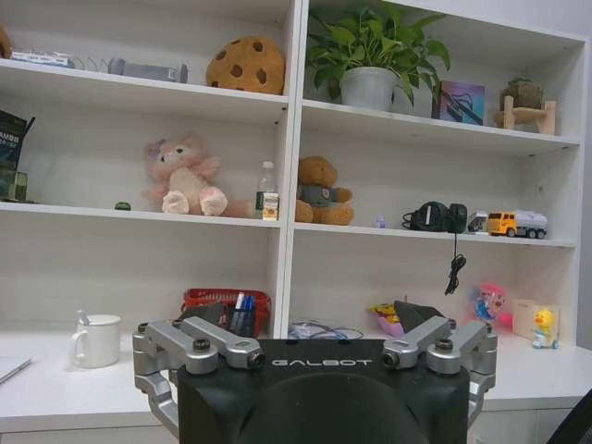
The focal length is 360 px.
Q: Point to the white mug, then give the depth in m.
A: x=95, y=341, 0.766 m
Q: What's the depth of the surface at x=426, y=87 in this frame, in m?
A: 1.327 m
Q: Find the pink plush toy and give the pixel.
A: x=186, y=178
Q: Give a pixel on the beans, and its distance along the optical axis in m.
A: no beans visible
